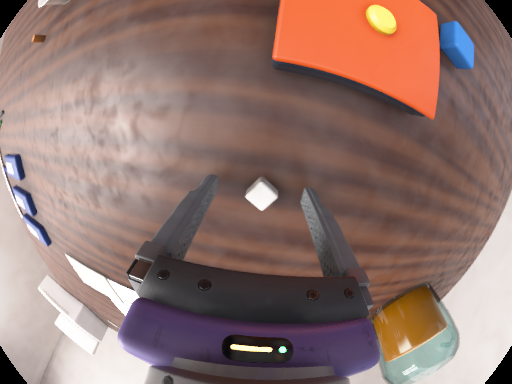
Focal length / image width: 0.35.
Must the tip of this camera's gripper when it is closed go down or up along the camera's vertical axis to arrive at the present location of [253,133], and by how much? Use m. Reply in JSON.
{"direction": "up", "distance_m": 0.051}

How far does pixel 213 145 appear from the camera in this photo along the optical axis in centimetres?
16.5

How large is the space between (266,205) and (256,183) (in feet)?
0.08

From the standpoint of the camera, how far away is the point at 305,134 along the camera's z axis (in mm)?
156

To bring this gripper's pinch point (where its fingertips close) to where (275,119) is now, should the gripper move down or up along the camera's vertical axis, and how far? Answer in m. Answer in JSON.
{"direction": "up", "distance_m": 0.062}

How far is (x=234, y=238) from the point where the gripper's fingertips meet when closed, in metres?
0.08

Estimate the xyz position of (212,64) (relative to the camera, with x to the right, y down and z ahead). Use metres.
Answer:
(-0.039, -0.114, 0.130)

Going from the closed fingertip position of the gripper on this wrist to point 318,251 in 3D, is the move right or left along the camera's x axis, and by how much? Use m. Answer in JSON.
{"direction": "right", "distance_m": 0.036}

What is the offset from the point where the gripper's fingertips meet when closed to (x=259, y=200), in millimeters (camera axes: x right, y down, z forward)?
(-1, 11, 2)

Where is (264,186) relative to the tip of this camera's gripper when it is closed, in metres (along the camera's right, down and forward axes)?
(0.004, -0.002, -0.004)

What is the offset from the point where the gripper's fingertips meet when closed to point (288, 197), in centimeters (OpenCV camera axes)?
(3.0, 0.9, 1.8)

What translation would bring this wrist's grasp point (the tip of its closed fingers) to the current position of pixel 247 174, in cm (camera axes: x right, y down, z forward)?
(-1.3, -1.4, 0.8)

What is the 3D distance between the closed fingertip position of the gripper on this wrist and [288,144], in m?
0.05

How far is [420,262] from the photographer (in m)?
0.24

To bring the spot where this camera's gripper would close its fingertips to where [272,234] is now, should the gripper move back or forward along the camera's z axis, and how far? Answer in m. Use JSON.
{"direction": "forward", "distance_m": 0.040}

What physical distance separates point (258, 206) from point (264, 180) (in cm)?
2.6

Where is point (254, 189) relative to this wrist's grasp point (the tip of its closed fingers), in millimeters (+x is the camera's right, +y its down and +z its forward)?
(-6, 1, -2)

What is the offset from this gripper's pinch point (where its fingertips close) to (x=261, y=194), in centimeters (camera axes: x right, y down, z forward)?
(0.1, 0.5, -0.1)

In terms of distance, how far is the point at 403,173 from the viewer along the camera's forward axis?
0.17 metres

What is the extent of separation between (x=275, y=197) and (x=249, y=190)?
2.6 cm
